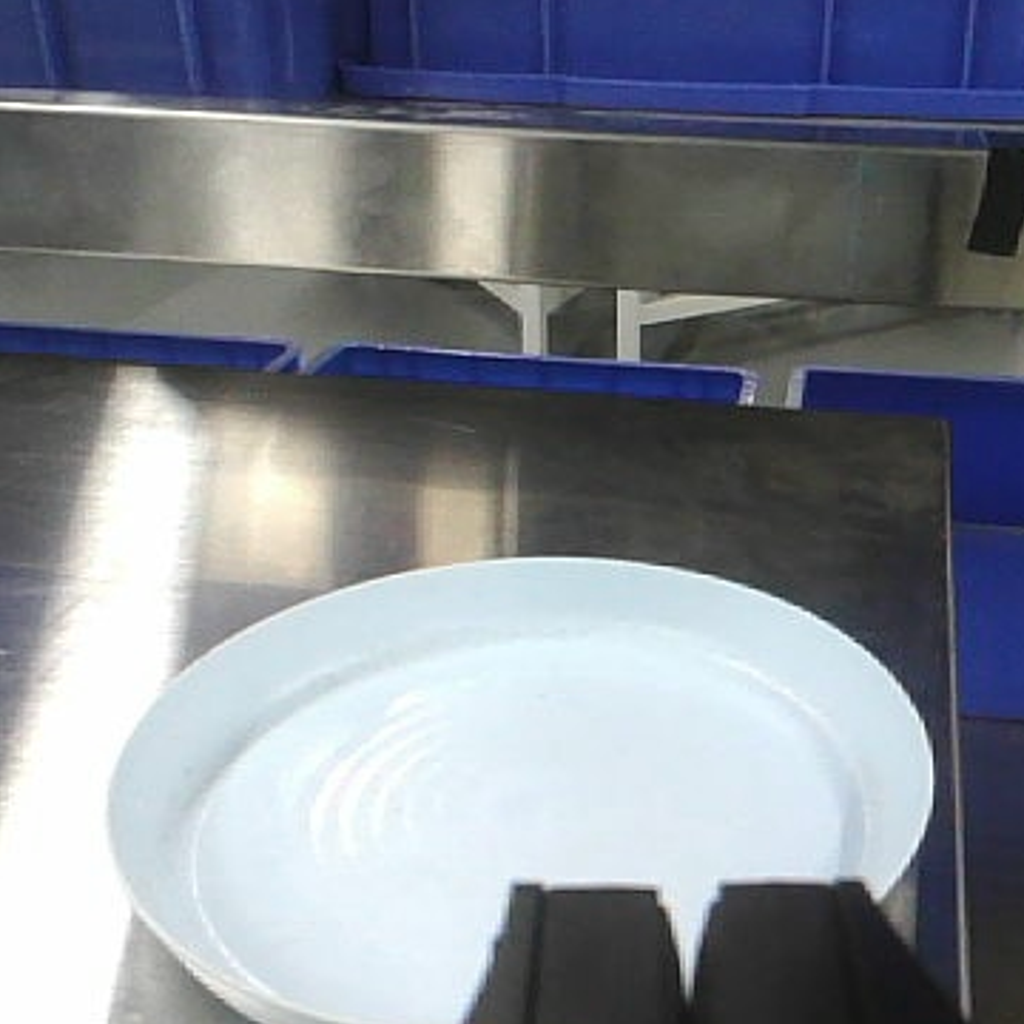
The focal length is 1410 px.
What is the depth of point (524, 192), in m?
0.552
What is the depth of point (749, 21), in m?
0.696
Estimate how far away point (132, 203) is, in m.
0.584
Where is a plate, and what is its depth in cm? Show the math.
Pixel: (425, 740)
Edge pixels: (147, 923), (854, 645)
Size in the image = √((854 - 147)² + (923 - 645)²) = 760 px
Real size ≈ 18.1 cm
Distance = focal length · real size / size in the image = 1410 · 18.1 / 760 = 33.6 cm
